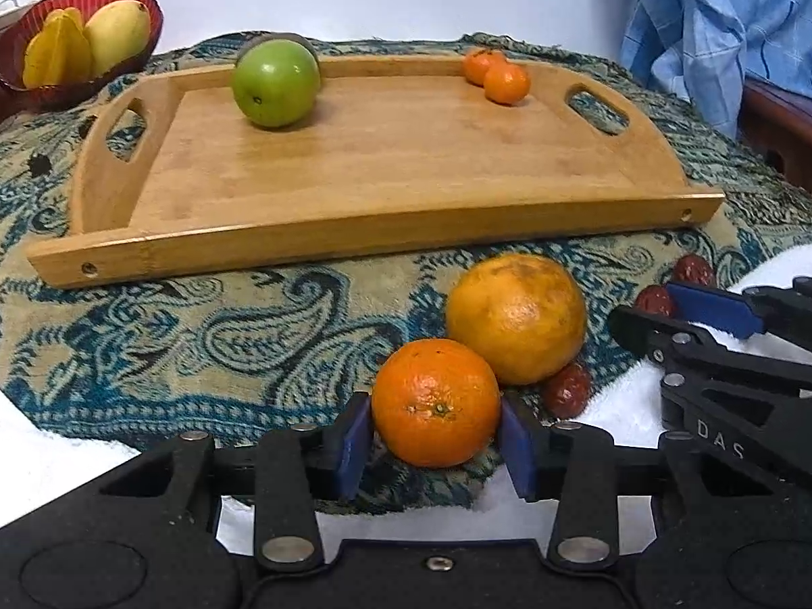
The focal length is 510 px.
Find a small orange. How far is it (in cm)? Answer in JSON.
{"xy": [434, 401], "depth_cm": 13.6}
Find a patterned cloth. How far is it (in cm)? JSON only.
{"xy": [185, 330], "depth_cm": 18.9}
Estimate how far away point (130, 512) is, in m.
0.060
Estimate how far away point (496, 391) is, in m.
0.146
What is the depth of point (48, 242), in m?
0.176
